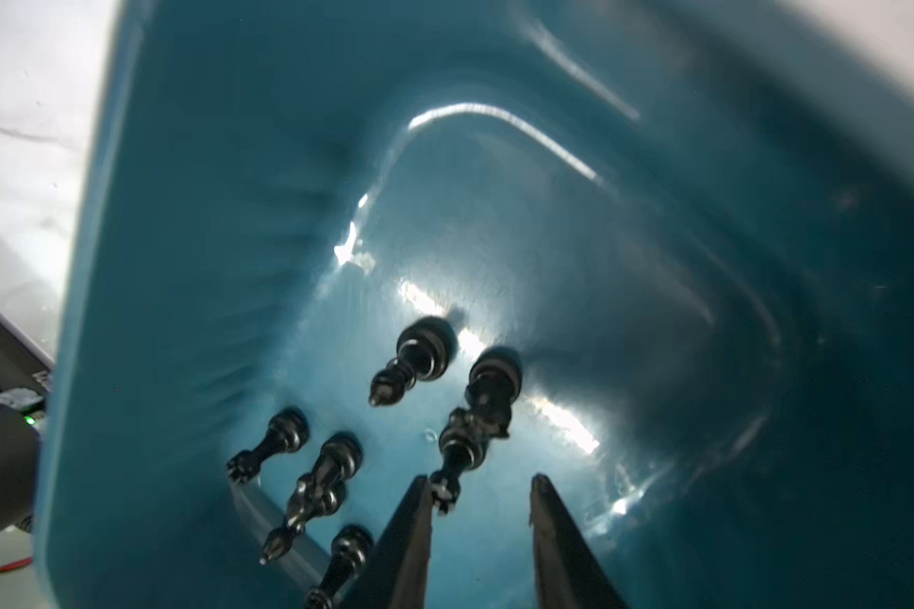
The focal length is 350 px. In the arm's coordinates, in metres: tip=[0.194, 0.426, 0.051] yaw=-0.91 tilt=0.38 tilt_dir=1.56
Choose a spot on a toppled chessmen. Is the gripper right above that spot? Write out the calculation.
Toppled chessmen: at (418, 357)
Where the gripper would land: (501, 422)
Offset right in the picture ~ -0.026 m
Offset up in the picture ~ 0.025 m
Picture right, in the arm's axes = (cos(yaw), sin(yaw)) = (cos(-0.91), sin(-0.91)) = (0.614, -0.790)
Picture up, in the arm's axes = (-sin(yaw), cos(yaw)) = (0.790, 0.614)
Move = offset right * picture right + offset up * picture up = -0.026 * (0.614, -0.790) + 0.025 * (0.790, 0.614) = (0.004, 0.036) m
Target = tip + move = (0.194, 0.426) + (0.004, 0.036) = (0.198, 0.462) m
Length of the move = sqrt(0.004**2 + 0.036**2) = 0.036 m
Lined up (within 0.02 m)? 0.036 >= 0.02, so no
